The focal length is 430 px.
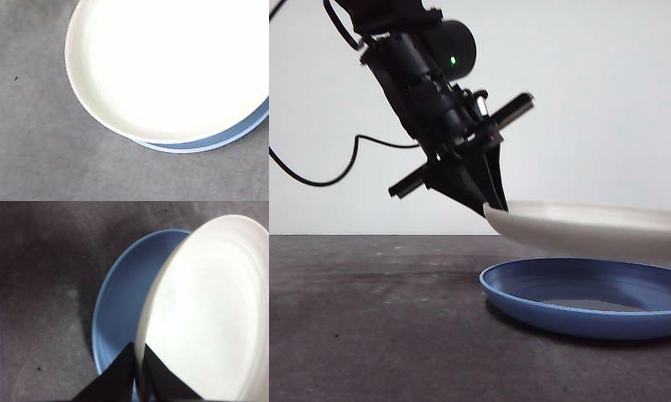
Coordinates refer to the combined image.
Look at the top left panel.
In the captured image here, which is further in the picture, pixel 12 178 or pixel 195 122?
pixel 12 178

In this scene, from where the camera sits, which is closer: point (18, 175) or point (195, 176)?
point (195, 176)

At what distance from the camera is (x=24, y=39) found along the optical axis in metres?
0.529

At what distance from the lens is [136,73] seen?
0.409 meters

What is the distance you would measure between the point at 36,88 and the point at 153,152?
162 millimetres

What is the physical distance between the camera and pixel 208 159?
400 millimetres

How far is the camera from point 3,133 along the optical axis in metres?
0.484

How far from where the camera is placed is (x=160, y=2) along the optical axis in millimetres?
417

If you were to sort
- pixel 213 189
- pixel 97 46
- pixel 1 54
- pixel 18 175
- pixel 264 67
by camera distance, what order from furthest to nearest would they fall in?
pixel 1 54
pixel 18 175
pixel 97 46
pixel 213 189
pixel 264 67

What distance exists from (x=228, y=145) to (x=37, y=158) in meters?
0.195

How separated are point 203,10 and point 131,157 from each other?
15.7 centimetres

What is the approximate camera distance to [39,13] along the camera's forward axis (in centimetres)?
53.9

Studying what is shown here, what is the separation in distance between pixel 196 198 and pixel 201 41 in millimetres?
141

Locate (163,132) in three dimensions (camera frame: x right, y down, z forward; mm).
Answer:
(25, 27, 372)

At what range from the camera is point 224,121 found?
358 mm

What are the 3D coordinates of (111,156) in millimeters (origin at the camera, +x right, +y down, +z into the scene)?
(-22, 54, 432)

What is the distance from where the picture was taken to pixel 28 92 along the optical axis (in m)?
0.495
